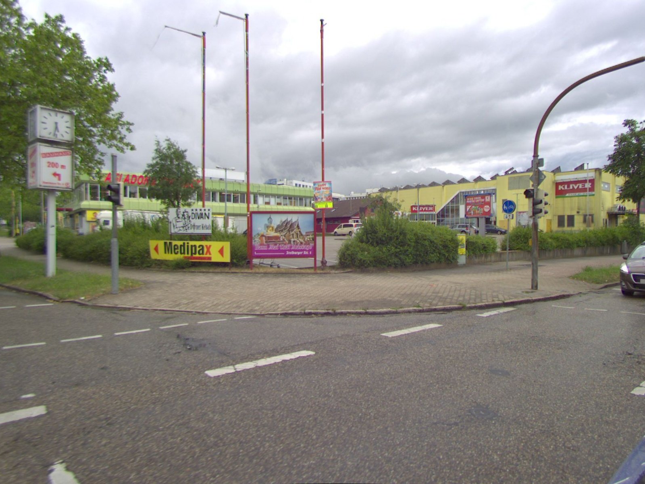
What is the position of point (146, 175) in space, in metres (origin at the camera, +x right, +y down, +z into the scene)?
(-8.08, -2.95, 18.67)

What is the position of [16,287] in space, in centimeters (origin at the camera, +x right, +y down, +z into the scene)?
(-887, 127, 1198)

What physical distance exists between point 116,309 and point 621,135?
22114 millimetres

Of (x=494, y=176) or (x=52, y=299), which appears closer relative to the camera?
(x=52, y=299)

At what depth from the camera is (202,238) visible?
53.1 ft

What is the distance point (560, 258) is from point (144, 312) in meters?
24.6

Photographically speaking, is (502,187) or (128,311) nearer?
(128,311)

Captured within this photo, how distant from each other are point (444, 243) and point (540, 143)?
22.3 ft

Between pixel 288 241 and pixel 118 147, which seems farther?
pixel 118 147

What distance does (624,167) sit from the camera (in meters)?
18.4

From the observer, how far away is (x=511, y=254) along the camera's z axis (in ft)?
74.2

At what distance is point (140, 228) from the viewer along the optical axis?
18281mm

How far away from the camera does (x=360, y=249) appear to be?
15329mm

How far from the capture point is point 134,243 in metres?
16.3

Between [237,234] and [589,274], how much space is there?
535 inches

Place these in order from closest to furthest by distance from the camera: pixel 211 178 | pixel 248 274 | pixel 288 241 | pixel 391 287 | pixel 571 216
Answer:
1. pixel 391 287
2. pixel 248 274
3. pixel 288 241
4. pixel 211 178
5. pixel 571 216

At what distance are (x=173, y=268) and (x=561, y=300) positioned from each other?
12536mm

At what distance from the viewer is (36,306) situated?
30.3 ft

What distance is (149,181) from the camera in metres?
18.7

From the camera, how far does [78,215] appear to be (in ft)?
175

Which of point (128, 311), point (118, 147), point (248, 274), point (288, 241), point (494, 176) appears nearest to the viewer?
point (128, 311)

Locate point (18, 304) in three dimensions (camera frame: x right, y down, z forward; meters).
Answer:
(-6.89, 1.37, 9.36)

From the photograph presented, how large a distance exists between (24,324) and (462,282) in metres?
11.3
